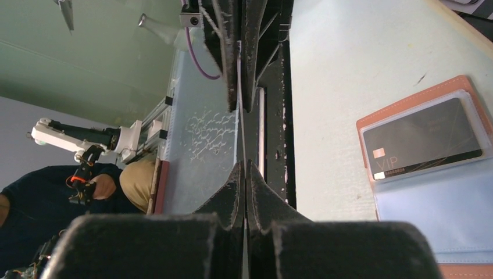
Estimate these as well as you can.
I'm curious how wide the black VIP card is.
5.3 centimetres.

How much distance separates the camera from the black VIP card?
21.9 centimetres.

